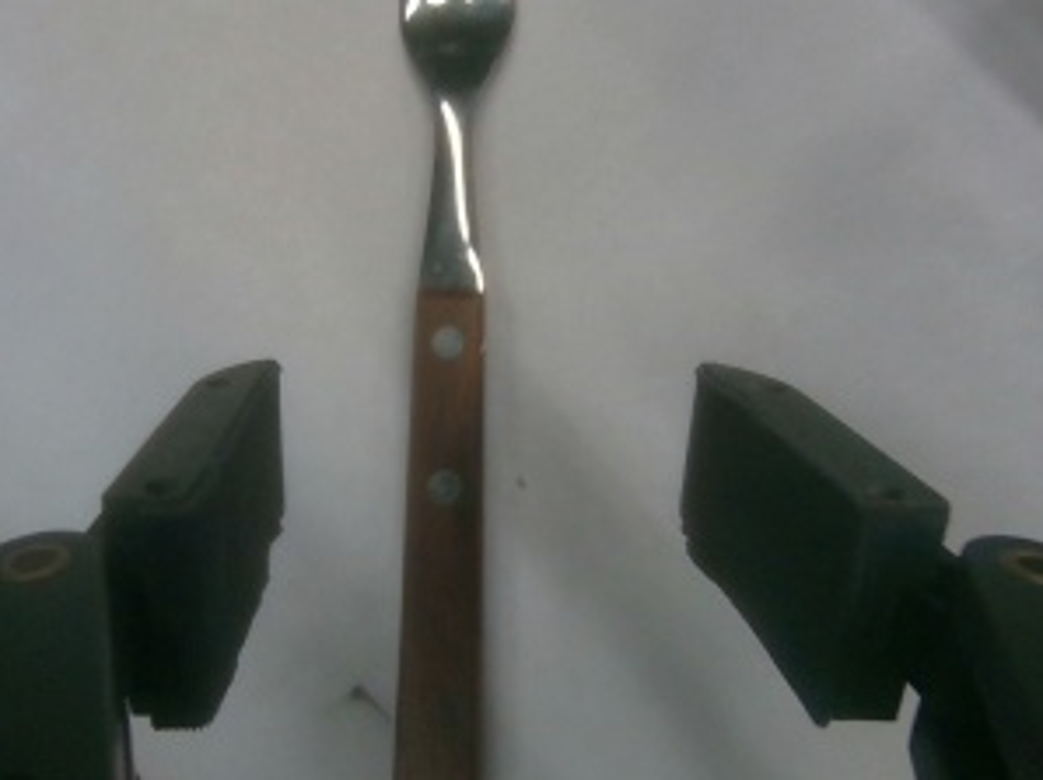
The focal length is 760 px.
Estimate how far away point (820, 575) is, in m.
0.073
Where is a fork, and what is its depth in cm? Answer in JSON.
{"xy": [446, 390], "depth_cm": 14.8}
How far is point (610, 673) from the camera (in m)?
0.144
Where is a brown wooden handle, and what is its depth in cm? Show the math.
Position in the image: (439, 701)
Endpoints: (407, 535), (481, 535)
Size in pixels = 481 − 407 = 74 px
True size ≈ 1.4 cm
Distance = focal length × true size / size in pixels = 760 × 1.4 / 74 = 14.4 cm
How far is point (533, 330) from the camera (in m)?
0.152
